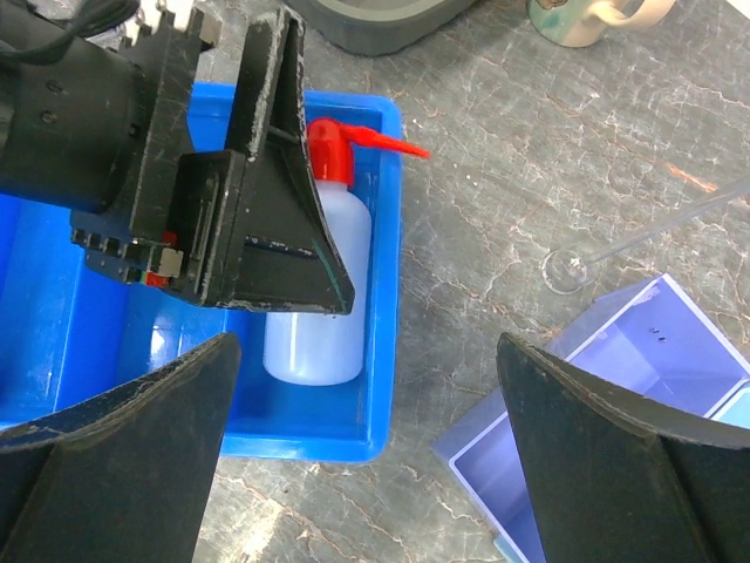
- For alignment with the blue tray at x=82, y=333, would you move the gripper left or right? Answer in a sentence.
- In the photo, the blue tray at x=82, y=333 is found to the left of the gripper.
- is the squeeze bottle left of the jaws
Return a boolean.
- true
- Along the gripper's pointing direction, how far is the fingertip plane from the squeeze bottle? I need it in centimetres. Answer in a sentence.
- Moving straight along its axis, the tool tip reaches the level of the squeeze bottle after 5.8 cm.
- How far ahead of your fingertips is the blue tray at x=82, y=333, counting only the way the gripper faces? I need it in centimetres. Answer in a sentence.
- Along the gripper's pointing direction, the blue tray at x=82, y=333 lies ahead of the fingertips by 6.5 cm.
